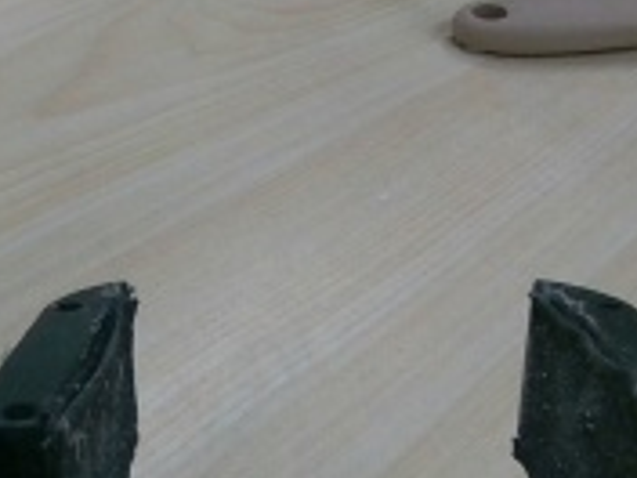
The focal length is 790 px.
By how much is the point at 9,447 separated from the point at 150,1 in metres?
0.228

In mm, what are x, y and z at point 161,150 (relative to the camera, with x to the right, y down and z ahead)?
(-45, -25, 224)

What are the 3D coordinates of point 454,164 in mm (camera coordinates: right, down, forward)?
(43, -23, 257)

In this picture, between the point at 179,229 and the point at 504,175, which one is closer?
the point at 179,229

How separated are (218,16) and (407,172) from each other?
0.285ft

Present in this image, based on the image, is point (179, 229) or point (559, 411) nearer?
point (559, 411)

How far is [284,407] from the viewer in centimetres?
18.2

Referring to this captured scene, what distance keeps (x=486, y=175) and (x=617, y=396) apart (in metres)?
0.183

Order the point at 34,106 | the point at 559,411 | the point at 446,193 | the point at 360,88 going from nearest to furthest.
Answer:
the point at 559,411 → the point at 34,106 → the point at 446,193 → the point at 360,88

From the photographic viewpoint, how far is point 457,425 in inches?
7.58

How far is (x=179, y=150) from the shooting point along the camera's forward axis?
0.742ft

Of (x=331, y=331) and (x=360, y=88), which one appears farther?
(x=360, y=88)

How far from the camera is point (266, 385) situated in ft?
0.602

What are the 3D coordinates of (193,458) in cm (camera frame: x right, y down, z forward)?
(-2.7, 4.7, 16.7)

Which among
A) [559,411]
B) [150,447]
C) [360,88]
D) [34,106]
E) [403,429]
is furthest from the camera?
[360,88]

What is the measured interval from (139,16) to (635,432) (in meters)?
0.225

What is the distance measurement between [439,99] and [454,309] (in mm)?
91

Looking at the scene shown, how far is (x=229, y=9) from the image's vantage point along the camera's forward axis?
278mm

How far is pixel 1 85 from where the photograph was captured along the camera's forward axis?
0.730 feet

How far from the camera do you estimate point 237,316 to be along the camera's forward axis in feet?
0.636

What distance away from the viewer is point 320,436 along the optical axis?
0.588 ft

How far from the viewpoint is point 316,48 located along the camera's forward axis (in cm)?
27.8

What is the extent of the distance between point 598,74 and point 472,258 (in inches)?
5.16
